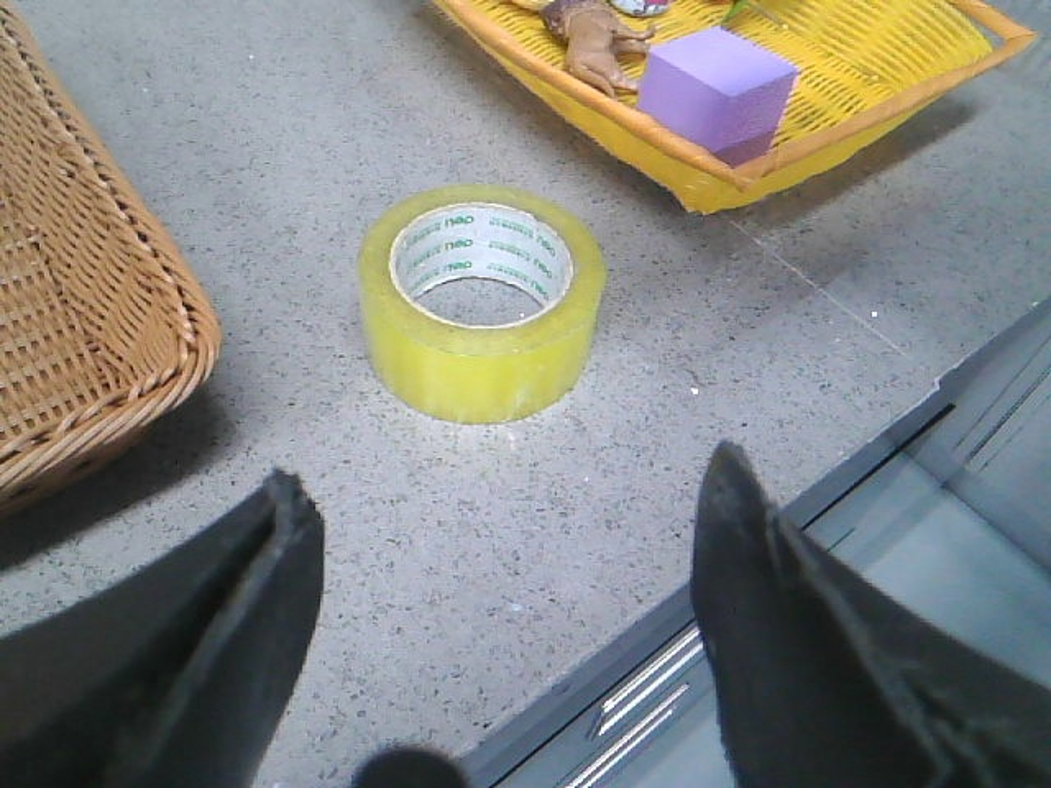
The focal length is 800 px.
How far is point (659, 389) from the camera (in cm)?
38.2
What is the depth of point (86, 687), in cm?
6.4
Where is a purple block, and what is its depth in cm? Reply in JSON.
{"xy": [713, 86], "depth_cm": 41.6}
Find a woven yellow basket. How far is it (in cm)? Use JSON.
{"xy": [874, 61], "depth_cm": 56.7}
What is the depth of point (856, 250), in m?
0.459
